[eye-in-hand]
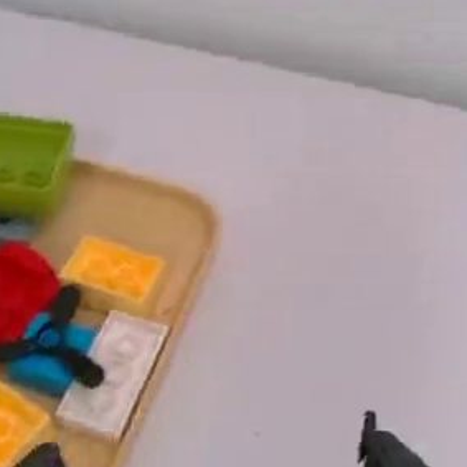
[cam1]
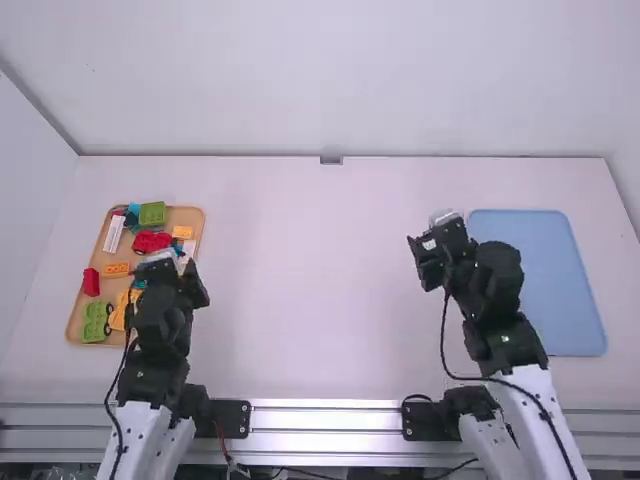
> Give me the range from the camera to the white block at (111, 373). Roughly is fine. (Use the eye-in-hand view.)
It's about 31 cm away.
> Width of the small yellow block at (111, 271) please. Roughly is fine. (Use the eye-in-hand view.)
5 cm, roughly.
